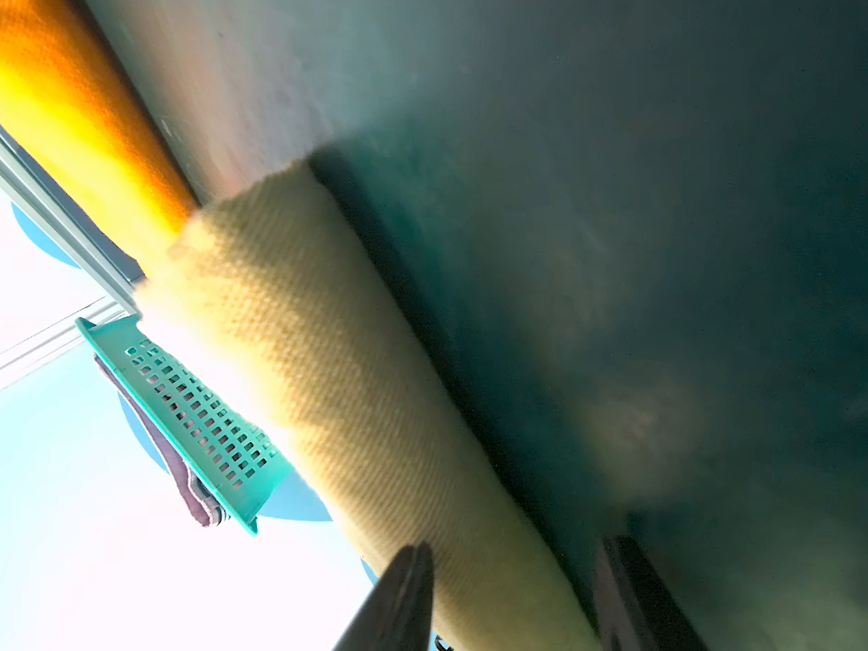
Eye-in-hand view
The tan trousers at x=356, y=386 lies ahead of the gripper tips, along the gripper axis, by 19 millimetres.
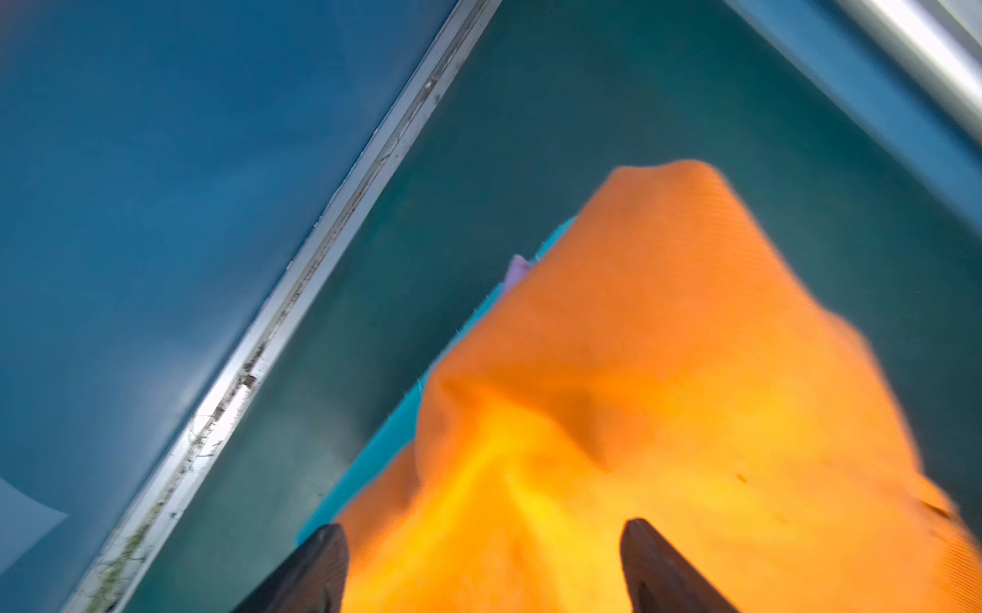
The frame rail at x=297, y=297 lies ahead of the gripper tips, along the gripper axis, by 165 millimetres.
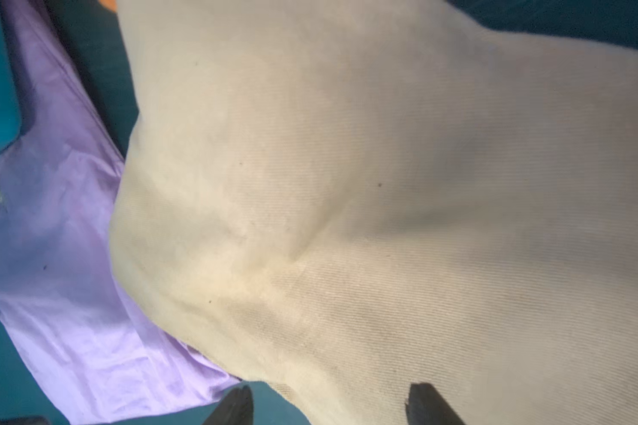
The tan pants at x=403, y=199 lies ahead of the gripper tips, along the gripper axis, by 72 millimetres.
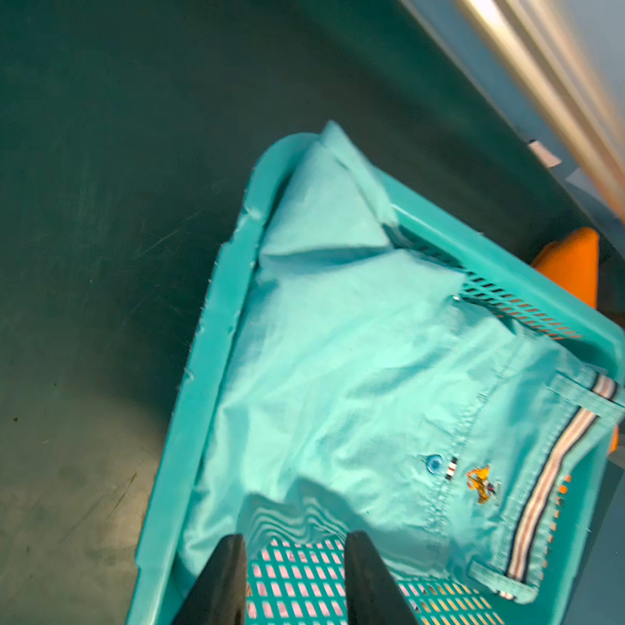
The folded teal pants at x=345, y=380 lies ahead of the gripper tips, along the gripper axis, by 121 millimetres.
